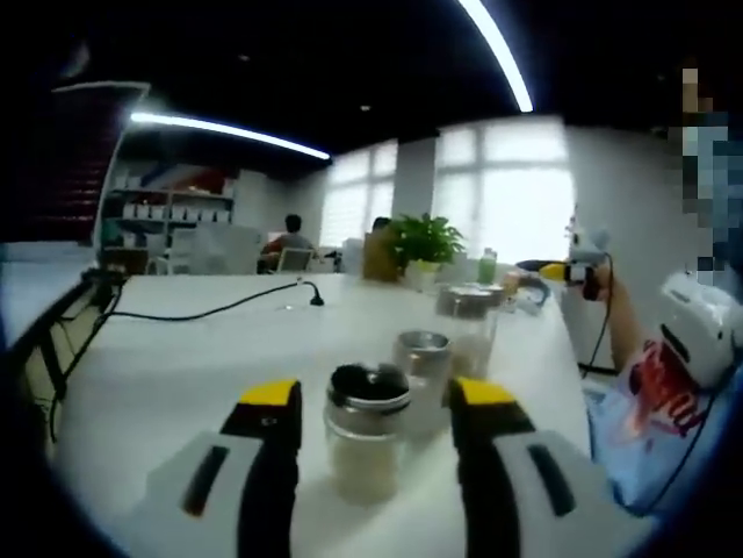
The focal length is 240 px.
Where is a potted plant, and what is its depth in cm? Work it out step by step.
Location: (424, 243)
Edge pixels: (398, 266), (446, 219)
Apparent span = sqrt((446 - 398)^2 + (266 - 219)^2) = 67 px
Real span ≈ 33.3 cm
Depth = focal length * real span / apparent span = 240 * 33.3 / 67 = 119.3 cm
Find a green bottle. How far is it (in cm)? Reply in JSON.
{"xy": [485, 267], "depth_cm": 85.7}
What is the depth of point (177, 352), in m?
0.23
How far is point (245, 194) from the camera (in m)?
4.51
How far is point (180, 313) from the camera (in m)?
0.37
